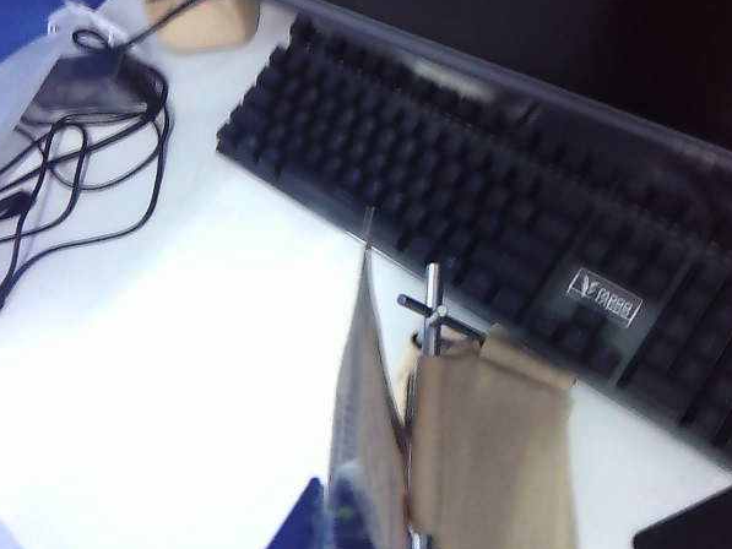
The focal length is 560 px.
Give me the depth of the counter at pixel column 164, row 381. In centimeters, please. Return JSON.
Answer:
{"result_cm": 43.4}
Which is closest to the camera between point column 280, row 169 and point column 527, row 92? Return JSON.
Answer:
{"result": "point column 527, row 92"}
How far off is point column 194, row 430 from whoever took this picture? In centimeters, please. Return JSON.
Answer:
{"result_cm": 41.7}
